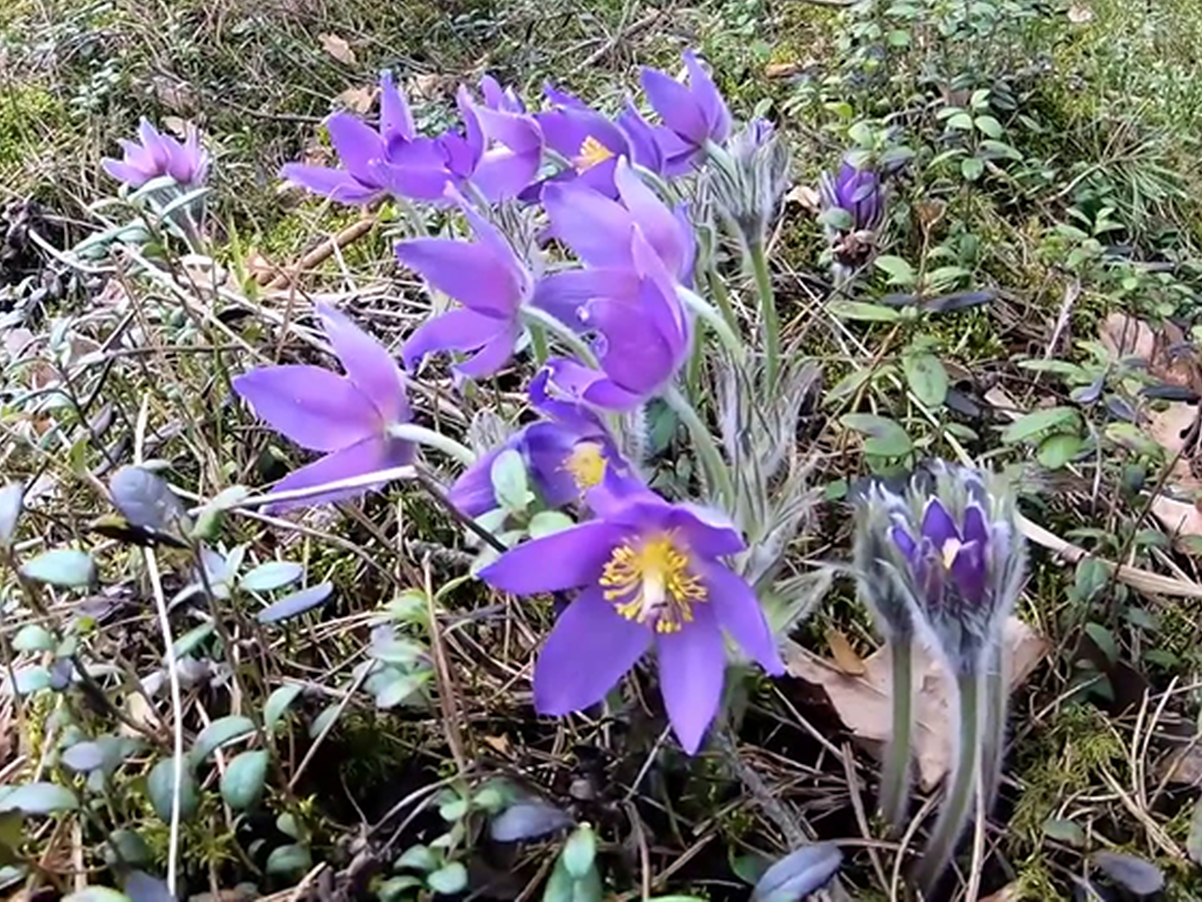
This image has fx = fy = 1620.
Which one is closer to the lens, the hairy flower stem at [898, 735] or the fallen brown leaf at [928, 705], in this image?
hairy flower stem
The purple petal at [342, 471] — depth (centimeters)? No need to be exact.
34
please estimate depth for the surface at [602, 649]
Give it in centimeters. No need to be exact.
31
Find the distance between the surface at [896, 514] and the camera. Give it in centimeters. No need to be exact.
30
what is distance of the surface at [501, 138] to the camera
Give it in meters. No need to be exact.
0.39
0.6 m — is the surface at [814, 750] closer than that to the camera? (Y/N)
Y.
